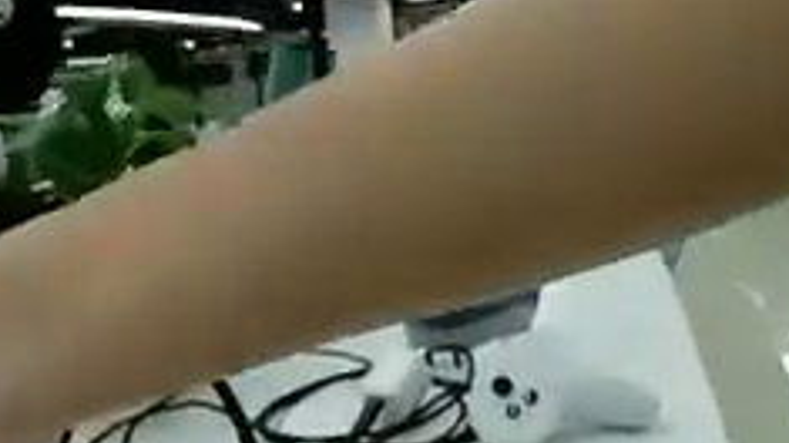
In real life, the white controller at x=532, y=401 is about 103 millimetres long.
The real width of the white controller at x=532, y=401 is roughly 64 millimetres.
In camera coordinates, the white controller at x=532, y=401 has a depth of 474 millimetres.
